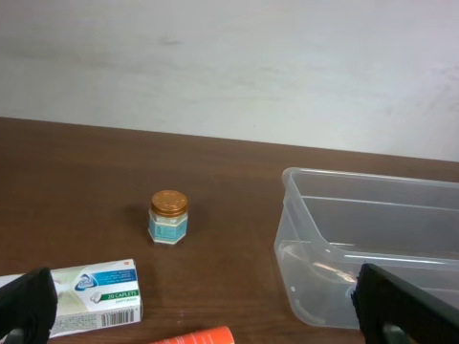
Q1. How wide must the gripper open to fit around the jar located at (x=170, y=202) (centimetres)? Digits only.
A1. 3.9

